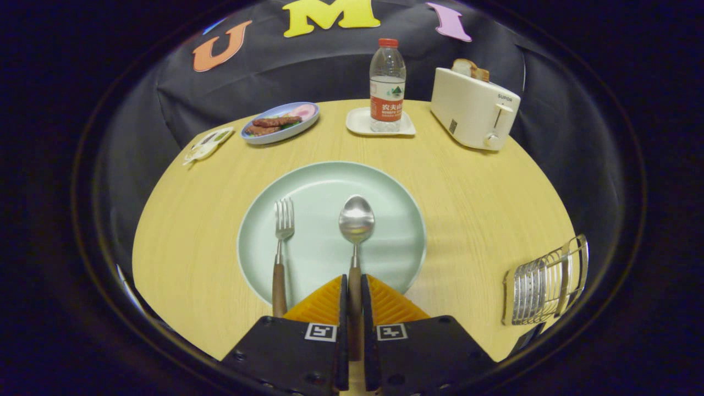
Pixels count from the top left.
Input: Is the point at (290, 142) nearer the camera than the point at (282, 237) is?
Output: no
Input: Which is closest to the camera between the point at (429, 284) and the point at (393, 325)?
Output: the point at (393, 325)
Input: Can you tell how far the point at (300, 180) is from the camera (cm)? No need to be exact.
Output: about 23 centimetres
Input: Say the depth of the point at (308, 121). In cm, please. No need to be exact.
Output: about 34 centimetres
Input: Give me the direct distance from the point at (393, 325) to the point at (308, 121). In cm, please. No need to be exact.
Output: about 40 centimetres
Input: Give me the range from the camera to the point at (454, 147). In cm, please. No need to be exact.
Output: about 30 centimetres
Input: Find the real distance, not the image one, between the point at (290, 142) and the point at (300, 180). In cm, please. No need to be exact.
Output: about 16 centimetres
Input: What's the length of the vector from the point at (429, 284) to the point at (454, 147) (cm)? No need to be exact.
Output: about 29 centimetres
